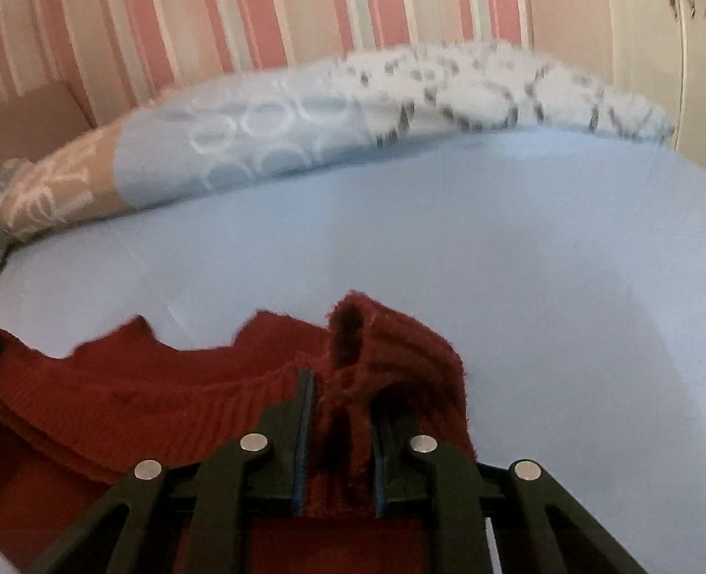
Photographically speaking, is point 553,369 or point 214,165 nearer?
point 553,369

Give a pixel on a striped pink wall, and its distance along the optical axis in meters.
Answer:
(333, 4), 1.055 meters

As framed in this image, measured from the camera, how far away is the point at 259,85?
60.4 centimetres

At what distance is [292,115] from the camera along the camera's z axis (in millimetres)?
515

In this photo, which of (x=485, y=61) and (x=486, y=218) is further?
(x=485, y=61)

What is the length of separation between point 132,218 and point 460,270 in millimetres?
605

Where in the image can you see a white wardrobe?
(695,20)

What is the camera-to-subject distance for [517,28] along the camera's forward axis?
42.34 inches

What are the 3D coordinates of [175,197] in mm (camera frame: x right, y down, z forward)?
(-330, -170, 568)

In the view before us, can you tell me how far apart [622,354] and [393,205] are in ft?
1.021

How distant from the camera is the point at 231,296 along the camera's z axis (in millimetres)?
334

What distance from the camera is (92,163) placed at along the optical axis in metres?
0.544

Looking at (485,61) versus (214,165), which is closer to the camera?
(214,165)

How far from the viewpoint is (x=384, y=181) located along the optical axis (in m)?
0.477

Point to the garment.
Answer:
(138,394)

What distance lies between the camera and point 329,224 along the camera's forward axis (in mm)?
408

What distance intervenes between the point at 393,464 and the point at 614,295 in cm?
30.0

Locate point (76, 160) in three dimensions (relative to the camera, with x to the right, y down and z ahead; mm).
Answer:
(-625, -295, 556)

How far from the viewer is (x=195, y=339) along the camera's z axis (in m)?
0.293

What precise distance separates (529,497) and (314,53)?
5.088 ft
